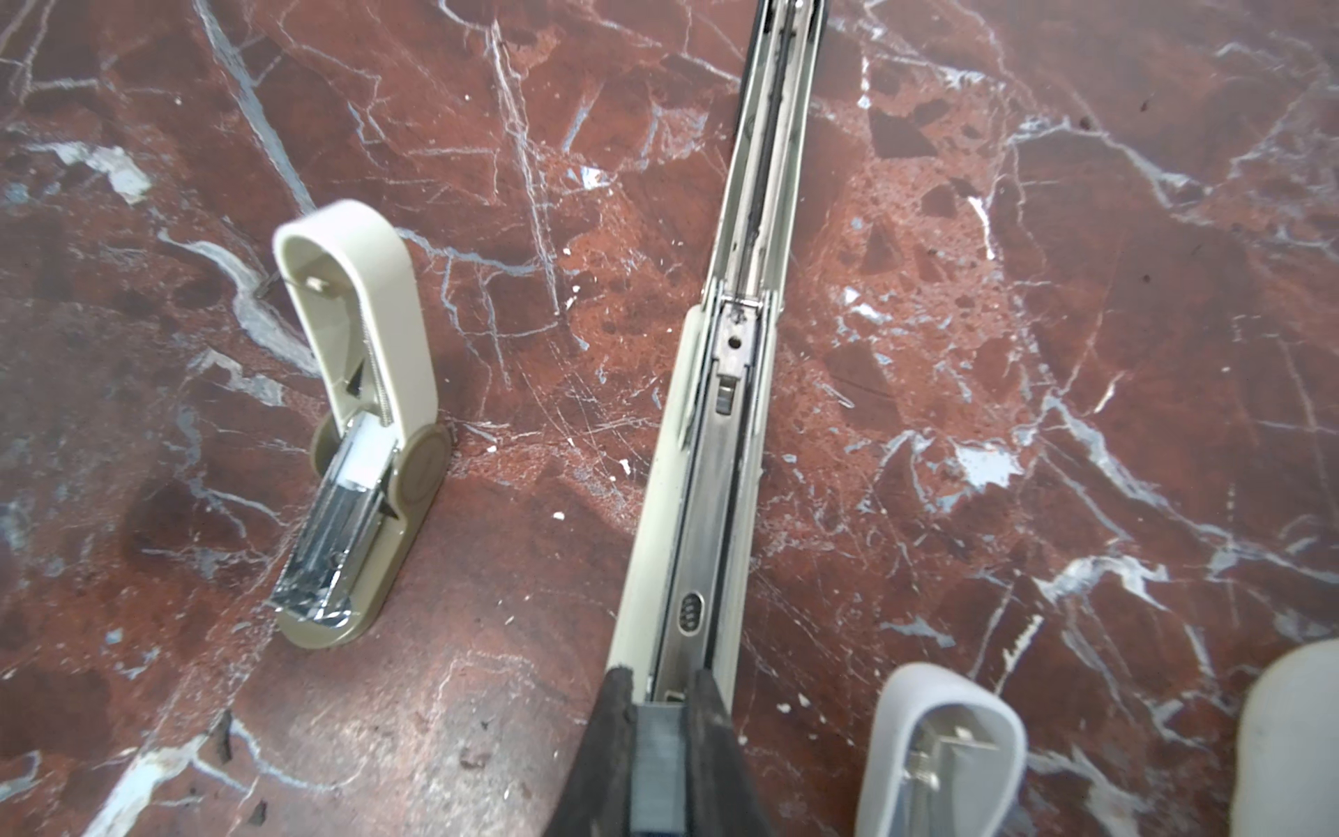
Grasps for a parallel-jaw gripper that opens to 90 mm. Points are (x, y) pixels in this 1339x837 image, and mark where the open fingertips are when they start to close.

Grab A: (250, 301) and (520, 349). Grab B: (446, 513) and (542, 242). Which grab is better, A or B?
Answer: A

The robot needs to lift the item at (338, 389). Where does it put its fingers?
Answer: [[225, 502], [409, 226]]

